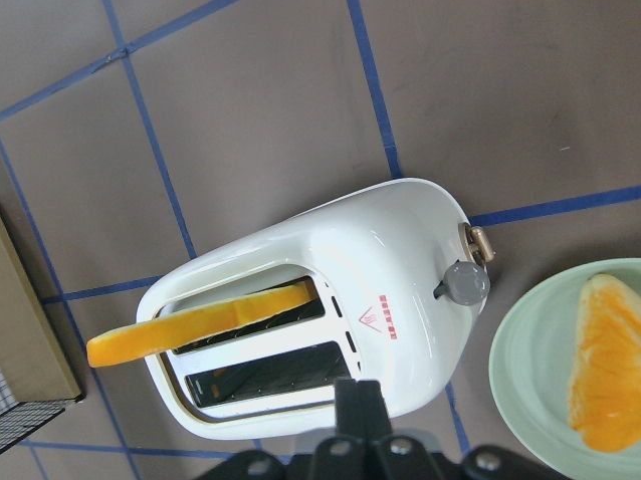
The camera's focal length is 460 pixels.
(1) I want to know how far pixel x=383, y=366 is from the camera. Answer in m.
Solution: 0.258 m
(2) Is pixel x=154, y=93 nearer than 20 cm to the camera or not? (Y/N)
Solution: N
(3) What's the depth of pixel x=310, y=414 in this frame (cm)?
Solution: 28.8 cm
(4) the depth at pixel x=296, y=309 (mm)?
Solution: 293 mm
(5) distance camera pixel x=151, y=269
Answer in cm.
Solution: 54.4 cm
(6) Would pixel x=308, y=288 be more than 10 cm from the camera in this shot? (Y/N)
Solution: Y
